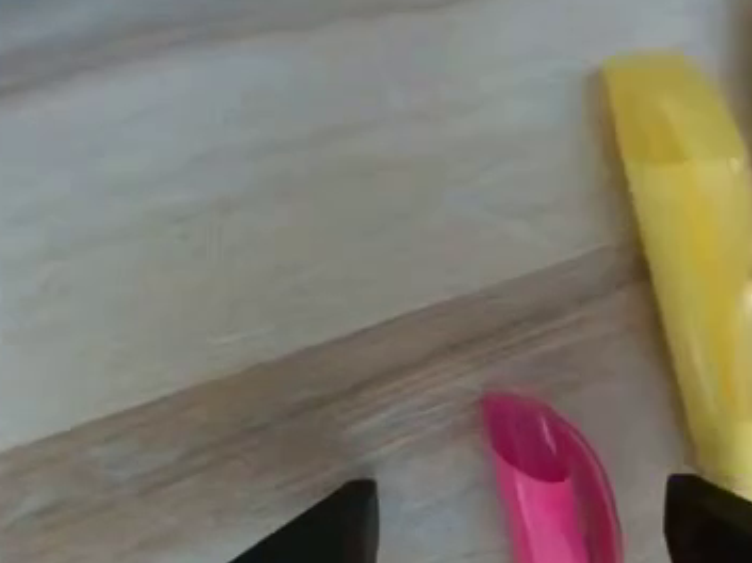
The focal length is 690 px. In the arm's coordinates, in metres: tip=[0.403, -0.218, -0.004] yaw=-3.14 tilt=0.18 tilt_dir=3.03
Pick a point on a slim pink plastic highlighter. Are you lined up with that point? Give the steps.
Slim pink plastic highlighter: at (557, 547)
Going straight down, the gripper lands at: (515, 500)
Error right in the image: about 0.004 m
Error up in the image: about -0.004 m
Image right, in the arm's axes = (cos(yaw), sin(yaw)) = (cos(-3.14), sin(-3.14)) = (-1.000, -0.002)
Image up, in the arm's axes = (-sin(yaw), cos(yaw)) = (0.002, -1.000)
Move = error right * image right + error up * image up = 0.004 * (-1.000, -0.002) + (-0.004) * (0.002, -1.000) = (-0.004, 0.004) m
New position = tip + move = (0.403, -0.218) + (-0.004, 0.004) = (0.399, -0.214) m
Length of the move = sqrt((-0.004)^2 + 0.004^2) = 0.006 m
Lined up (within 0.02 m)? 0.006 < 0.02, so yes
